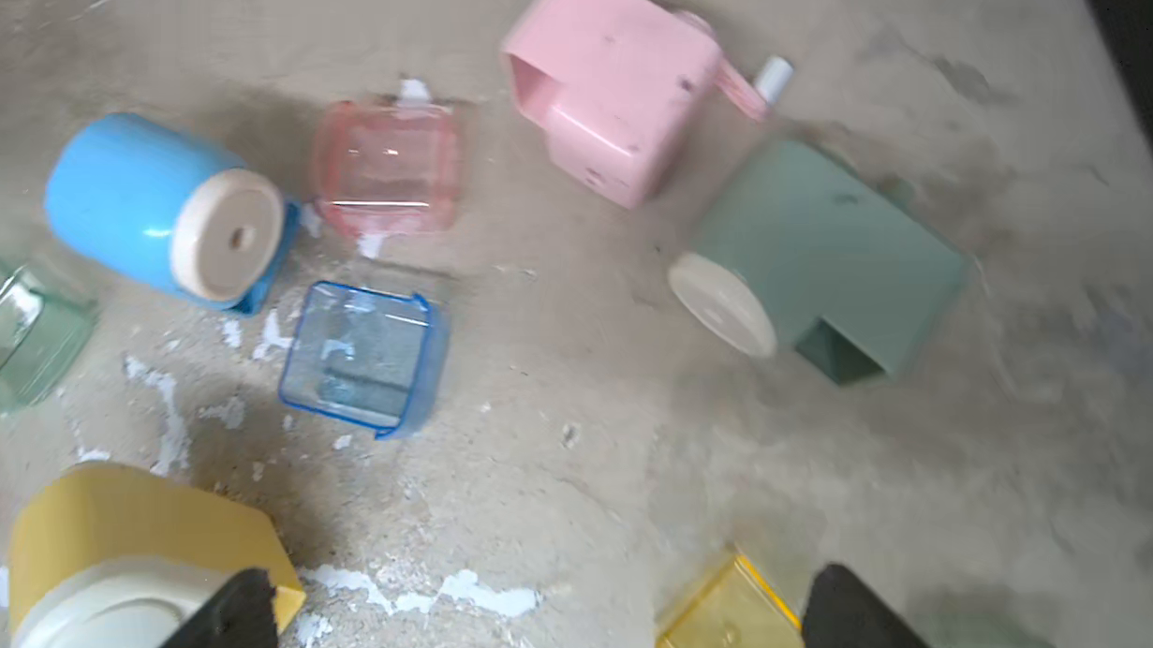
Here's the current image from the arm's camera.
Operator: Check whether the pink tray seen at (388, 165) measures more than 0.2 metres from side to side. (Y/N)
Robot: N
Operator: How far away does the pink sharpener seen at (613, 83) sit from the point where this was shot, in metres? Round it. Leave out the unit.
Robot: 0.25
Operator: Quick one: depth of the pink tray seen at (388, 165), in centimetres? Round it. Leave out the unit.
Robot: 31
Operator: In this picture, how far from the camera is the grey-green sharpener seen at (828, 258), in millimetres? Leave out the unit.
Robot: 220
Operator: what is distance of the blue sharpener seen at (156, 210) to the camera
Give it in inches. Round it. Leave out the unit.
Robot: 9
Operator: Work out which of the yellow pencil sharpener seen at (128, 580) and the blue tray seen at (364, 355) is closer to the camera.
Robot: yellow pencil sharpener
